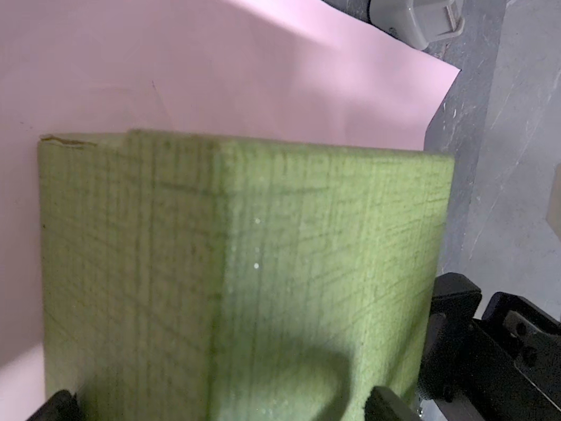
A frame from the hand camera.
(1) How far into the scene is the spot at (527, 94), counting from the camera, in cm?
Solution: The camera is 61.7 cm from the spot at (527, 94).
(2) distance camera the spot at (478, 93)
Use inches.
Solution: The spot at (478, 93) sits about 20.8 in away.
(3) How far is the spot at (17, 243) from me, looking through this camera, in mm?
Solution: That's 90 mm.
